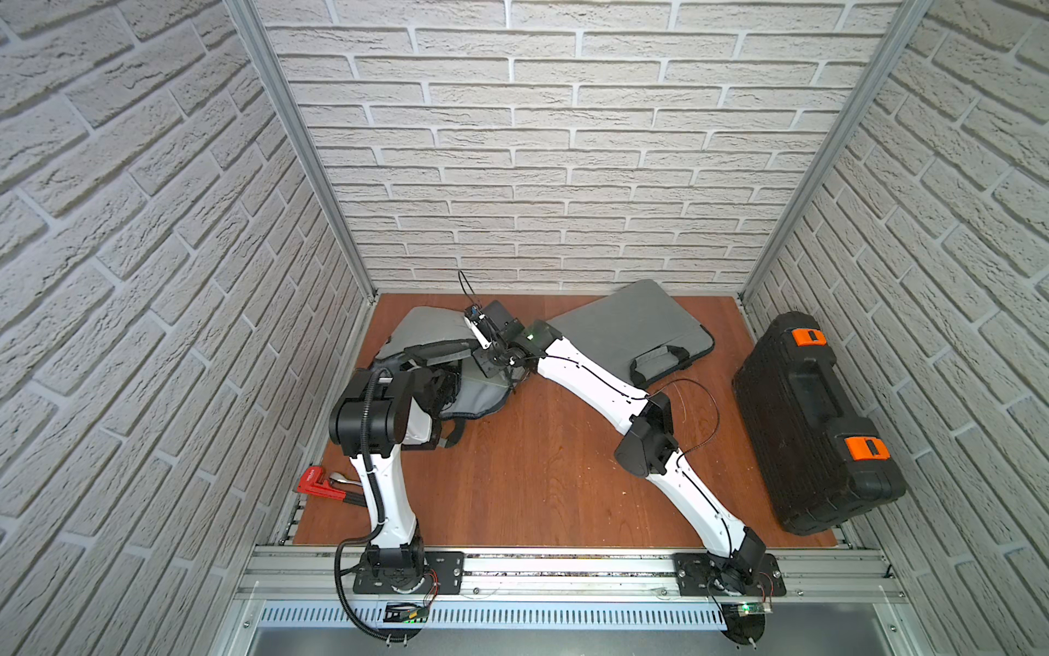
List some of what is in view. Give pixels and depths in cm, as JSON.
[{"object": "red handled pliers", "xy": [312, 480], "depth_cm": 85.1}, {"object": "aluminium front rail", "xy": [275, 572], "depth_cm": 76.8}]
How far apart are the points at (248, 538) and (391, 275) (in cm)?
74.7
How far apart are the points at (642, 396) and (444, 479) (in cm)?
50.5
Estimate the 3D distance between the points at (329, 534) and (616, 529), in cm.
58.6
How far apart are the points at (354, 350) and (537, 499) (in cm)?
68.8
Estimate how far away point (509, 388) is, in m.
0.927
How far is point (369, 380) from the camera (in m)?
0.620
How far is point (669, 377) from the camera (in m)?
1.041
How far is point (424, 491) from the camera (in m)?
0.853
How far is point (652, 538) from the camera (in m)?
0.802
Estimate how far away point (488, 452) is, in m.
0.913
